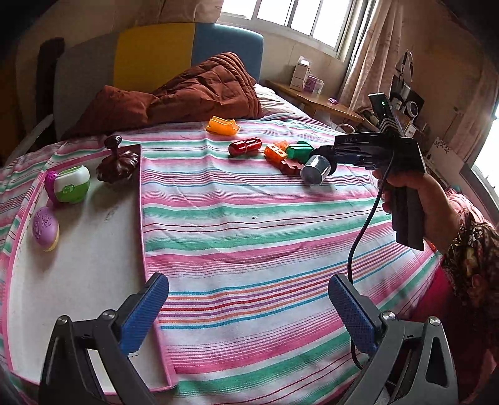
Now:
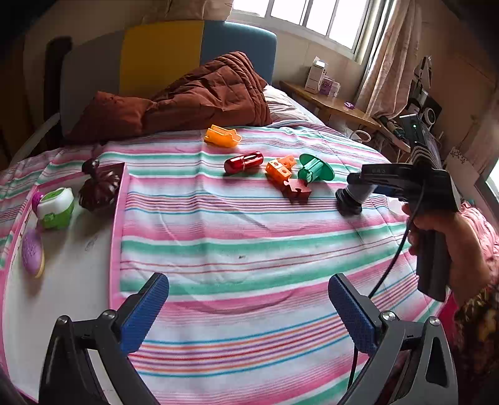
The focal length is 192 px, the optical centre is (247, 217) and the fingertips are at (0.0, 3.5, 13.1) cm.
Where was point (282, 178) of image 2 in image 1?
[280, 159]
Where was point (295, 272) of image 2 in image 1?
[301, 229]
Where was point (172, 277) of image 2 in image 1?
[195, 235]
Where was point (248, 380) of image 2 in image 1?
[276, 322]
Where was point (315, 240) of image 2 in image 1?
[313, 206]
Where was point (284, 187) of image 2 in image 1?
[282, 166]
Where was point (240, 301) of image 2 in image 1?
[259, 251]
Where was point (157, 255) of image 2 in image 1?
[178, 218]
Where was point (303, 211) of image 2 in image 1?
[300, 185]
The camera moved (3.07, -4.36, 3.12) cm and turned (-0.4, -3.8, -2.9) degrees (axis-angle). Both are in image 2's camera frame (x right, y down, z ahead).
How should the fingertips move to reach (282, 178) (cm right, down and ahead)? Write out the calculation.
Match in image 1: (280, 159)
Lens distortion: too large to triangulate
Estimated depth ≈ 29.7 cm
Right of the camera ≈ 5.6 cm
Down from the camera ≈ -6.2 cm
Offset = (right, down, depth) - fingertips = (5.6, -6.2, 29.7) - (0.0, 3.5, 13.1) = (5.6, -9.7, 16.6) cm
Between the fingers? no
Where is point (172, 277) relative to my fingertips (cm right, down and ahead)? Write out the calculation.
Match in image 1: (195, 235)
Lens distortion: too large to triangulate
Estimated depth ≈ 17.1 cm
Right of the camera ≈ -7.4 cm
Down from the camera ≈ 5.9 cm
Offset = (right, down, depth) - fingertips = (-7.4, 5.9, 17.1) - (0.0, 3.5, 13.1) = (-7.4, 2.4, 4.0) cm
Between the fingers? no
